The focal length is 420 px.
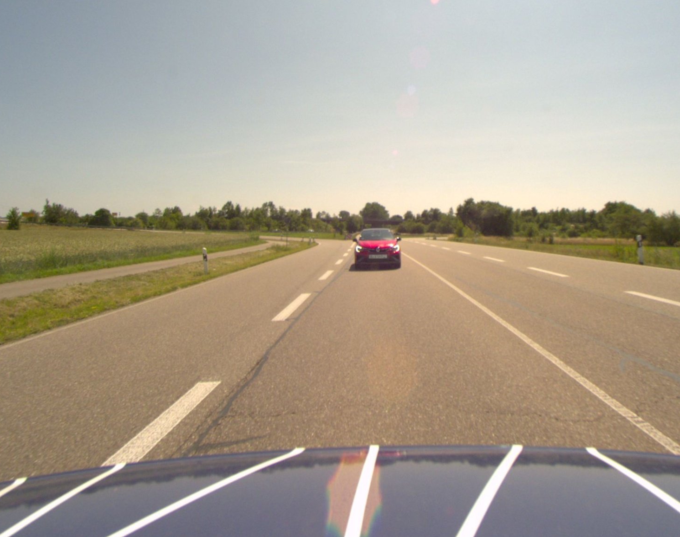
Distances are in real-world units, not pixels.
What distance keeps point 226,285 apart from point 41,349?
272 inches

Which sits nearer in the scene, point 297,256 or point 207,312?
point 207,312

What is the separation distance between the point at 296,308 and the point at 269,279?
6.01 m

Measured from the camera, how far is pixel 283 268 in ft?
62.3

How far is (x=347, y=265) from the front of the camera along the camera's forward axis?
64.2 feet

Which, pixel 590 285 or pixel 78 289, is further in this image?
pixel 78 289

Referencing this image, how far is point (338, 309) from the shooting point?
901 centimetres

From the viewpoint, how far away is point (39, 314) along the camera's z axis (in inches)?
415

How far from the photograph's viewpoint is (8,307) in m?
10.4

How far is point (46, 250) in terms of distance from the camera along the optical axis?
22.6 metres

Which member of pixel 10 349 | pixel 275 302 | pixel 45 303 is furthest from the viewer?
pixel 45 303

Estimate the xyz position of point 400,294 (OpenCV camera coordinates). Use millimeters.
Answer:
(1564, 625, 10472)

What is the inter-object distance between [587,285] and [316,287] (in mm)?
7392

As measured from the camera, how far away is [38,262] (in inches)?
712

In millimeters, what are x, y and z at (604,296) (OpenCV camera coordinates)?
(5892, 623, 8955)

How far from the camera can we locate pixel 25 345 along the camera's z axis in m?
7.31

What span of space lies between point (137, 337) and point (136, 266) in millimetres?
16336

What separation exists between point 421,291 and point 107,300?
8.96 metres

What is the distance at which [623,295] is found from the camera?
358 inches

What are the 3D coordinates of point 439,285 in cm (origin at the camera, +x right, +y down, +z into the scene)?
(284, 47, 1172)

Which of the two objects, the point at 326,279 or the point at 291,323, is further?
the point at 326,279

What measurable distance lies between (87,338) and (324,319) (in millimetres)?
3989

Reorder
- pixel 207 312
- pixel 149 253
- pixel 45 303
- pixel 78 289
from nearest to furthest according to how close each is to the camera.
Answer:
1. pixel 207 312
2. pixel 45 303
3. pixel 78 289
4. pixel 149 253
